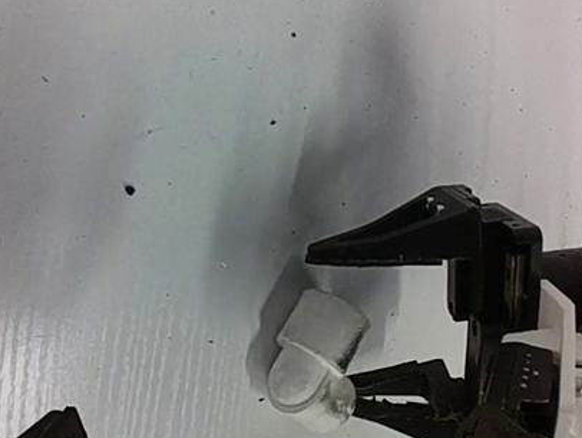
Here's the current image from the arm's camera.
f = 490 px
Q1. I need the depth offset of the fitting at (x=314, y=352) relative to the spot at pixel (x=565, y=297), please. Measure in centimetres. No need to be exact.
A1. roughly 3 cm

Q2. So how far away from us is the spot at pixel (x=413, y=287) in this picture (centimetres)? No need to be exact.
A2. roughly 32 cm

Q3. I need to know which is nearer the camera, the spot at pixel (x=413, y=282) or the spot at pixel (x=192, y=39).
A3. the spot at pixel (x=192, y=39)

Q4. Of the two, the spot at pixel (x=22, y=420) and the spot at pixel (x=263, y=270), which one is farther back?
A4. the spot at pixel (x=263, y=270)

Q5. Can you tell how far the spot at pixel (x=194, y=432) is from the camera (centimetres)? No need to be exact.
A5. roughly 21 cm

